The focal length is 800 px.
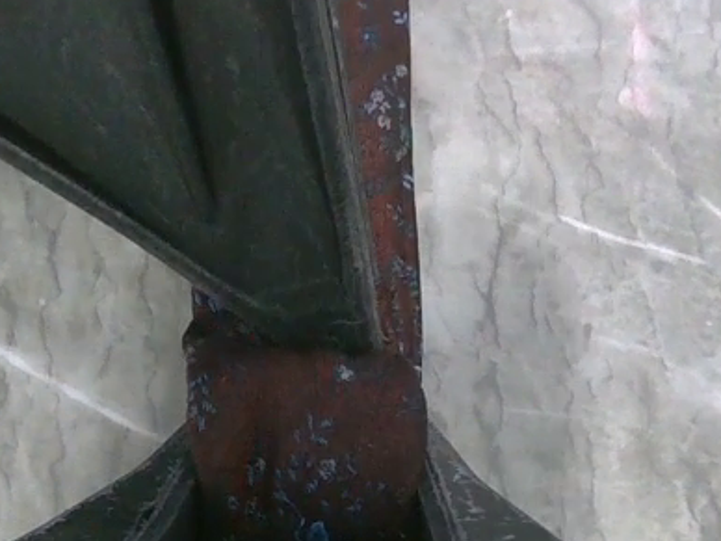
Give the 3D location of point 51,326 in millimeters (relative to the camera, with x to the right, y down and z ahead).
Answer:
(-62, 11, 161)

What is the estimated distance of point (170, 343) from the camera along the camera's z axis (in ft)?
0.523

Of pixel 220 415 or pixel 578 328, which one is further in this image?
pixel 578 328

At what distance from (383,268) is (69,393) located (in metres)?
0.072

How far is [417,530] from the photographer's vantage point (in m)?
0.111

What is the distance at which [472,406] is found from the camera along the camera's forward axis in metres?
0.155

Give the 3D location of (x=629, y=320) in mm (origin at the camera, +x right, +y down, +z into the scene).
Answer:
(54, 10, 162)

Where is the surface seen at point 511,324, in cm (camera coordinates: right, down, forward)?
(3.0, 1.1, 16.2)

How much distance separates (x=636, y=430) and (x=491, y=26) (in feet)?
0.318

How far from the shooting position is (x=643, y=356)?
15.9cm

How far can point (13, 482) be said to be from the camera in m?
0.149

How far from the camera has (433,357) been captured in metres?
0.158

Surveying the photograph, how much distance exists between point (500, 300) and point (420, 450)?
5.8cm

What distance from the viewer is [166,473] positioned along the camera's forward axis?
4.17 inches

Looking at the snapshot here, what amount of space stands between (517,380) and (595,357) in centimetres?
1.7

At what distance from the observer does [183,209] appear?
10.2cm

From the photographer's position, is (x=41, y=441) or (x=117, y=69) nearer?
(x=117, y=69)

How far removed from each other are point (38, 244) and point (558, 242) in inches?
4.28

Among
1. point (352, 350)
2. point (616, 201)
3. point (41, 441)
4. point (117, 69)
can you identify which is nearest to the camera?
point (117, 69)

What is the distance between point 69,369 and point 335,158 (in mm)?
86

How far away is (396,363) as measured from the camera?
117 mm

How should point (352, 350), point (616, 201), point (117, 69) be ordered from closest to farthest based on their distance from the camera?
point (117, 69)
point (352, 350)
point (616, 201)
